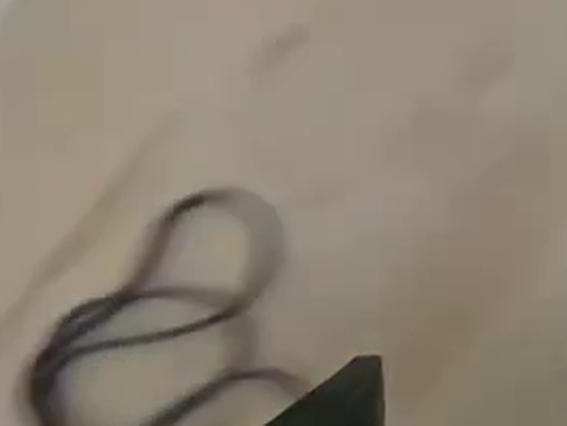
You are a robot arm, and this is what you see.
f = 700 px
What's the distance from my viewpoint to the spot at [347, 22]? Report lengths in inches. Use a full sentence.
Seen from the camera, the spot at [347, 22] lies at a depth of 7.0 in.
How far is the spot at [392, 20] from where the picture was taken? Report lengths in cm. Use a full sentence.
From the lens, the spot at [392, 20] is about 17.6 cm away.
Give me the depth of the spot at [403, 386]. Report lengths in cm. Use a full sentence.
The camera is separated from the spot at [403, 386] by 16.7 cm.
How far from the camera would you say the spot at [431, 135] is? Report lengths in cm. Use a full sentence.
Along the camera's viewing axis, the spot at [431, 135] is 17.1 cm out.
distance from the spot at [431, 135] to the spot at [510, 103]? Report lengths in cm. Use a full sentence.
Taking depth into account, the spot at [431, 135] and the spot at [510, 103] are 2.1 cm apart.
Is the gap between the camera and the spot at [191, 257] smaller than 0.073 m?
no
